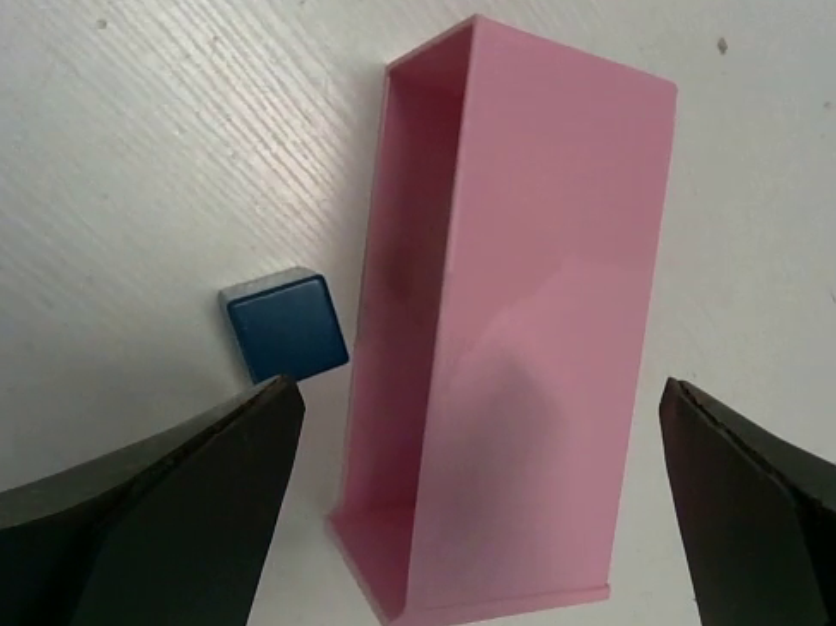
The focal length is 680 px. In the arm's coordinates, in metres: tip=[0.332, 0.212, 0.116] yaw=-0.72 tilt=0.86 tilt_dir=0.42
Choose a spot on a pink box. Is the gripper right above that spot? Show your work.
Pink box: pixel (526, 146)
Where the gripper would land: (431, 369)
Offset right in the image ≈ 0.026 m
Offset up in the image ≈ 0.059 m
Image right, in the arm's axes = (cos(yaw), sin(yaw)) = (cos(-0.72), sin(-0.72)) = (0.752, -0.659)
Image up, in the arm's axes = (-sin(yaw), cos(yaw)) = (0.659, 0.752)
Move = offset right × image right + offset up × image up = 0.026 × (0.752, -0.659) + 0.059 × (0.659, 0.752) = (0.058, 0.027) m
Goal = tip + move = (0.332, 0.212) + (0.058, 0.027) = (0.390, 0.239) m
Length of the move = √(0.058² + 0.027²) = 0.064 m
Lined up (within 0.02 m)? 0.064 ≥ 0.02, so no
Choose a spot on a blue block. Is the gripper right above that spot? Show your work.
Blue block: pixel (280, 314)
Where the gripper would land: (431, 369)
Offset right in the image ≈ -0.033 m
Offset up in the image ≈ 0.011 m
Image right, in the arm's axes = (cos(yaw), sin(yaw)) = (cos(-0.72), sin(-0.72)) = (0.752, -0.659)
Image up, in the arm's axes = (-sin(yaw), cos(yaw)) = (0.659, 0.752)
Move = offset right × image right + offset up × image up = -0.033 × (0.752, -0.659) + 0.011 × (0.659, 0.752) = (-0.018, 0.030) m
Goal = tip + move = (0.332, 0.212) + (-0.018, 0.030) = (0.314, 0.242) m
Length of the move = √((-0.018)² + 0.030²) = 0.035 m
Lined up (within 0.02 m)? 0.035 ≥ 0.02, so no
